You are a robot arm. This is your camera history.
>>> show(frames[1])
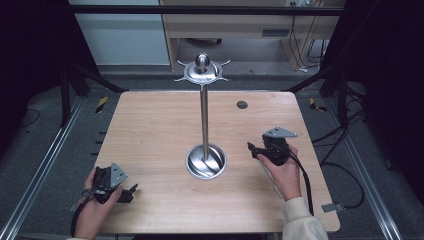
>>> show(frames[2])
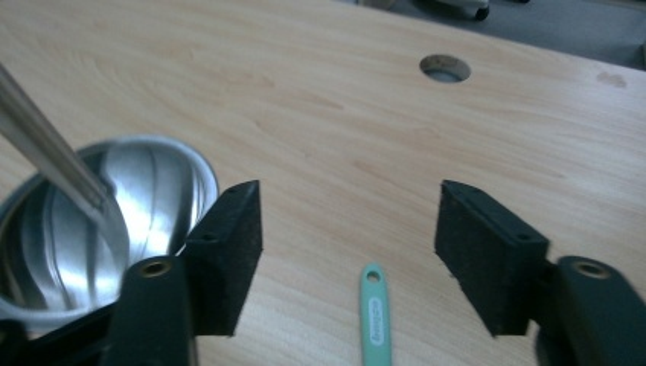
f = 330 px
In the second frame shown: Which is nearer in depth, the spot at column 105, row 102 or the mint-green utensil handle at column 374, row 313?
the mint-green utensil handle at column 374, row 313
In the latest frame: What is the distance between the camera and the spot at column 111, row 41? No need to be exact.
361 mm
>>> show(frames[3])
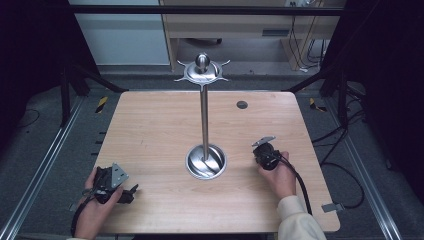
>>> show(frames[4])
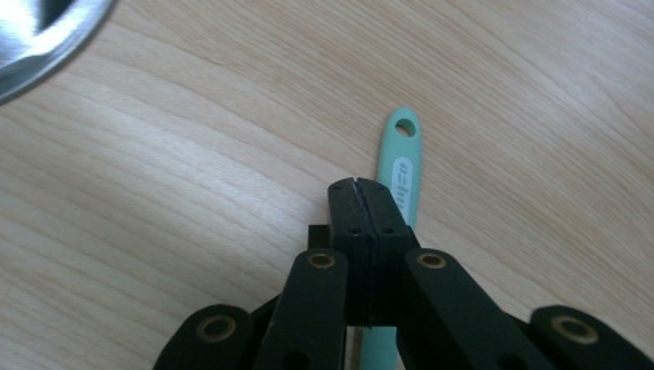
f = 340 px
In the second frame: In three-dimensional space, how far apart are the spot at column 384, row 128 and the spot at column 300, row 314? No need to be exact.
161 mm
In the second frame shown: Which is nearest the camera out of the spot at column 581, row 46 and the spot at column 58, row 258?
the spot at column 58, row 258
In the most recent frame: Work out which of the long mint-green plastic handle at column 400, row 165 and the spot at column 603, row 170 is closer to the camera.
the long mint-green plastic handle at column 400, row 165
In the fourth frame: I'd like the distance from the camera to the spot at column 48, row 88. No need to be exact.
110 mm
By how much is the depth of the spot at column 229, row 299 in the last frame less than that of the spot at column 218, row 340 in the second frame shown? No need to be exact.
70 mm
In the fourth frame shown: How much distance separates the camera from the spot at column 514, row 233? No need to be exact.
124 mm
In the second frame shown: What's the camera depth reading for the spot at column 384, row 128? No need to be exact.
272 mm
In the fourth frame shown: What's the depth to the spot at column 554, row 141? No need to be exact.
137 mm
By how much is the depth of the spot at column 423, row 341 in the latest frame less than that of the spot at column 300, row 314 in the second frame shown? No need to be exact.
120 mm
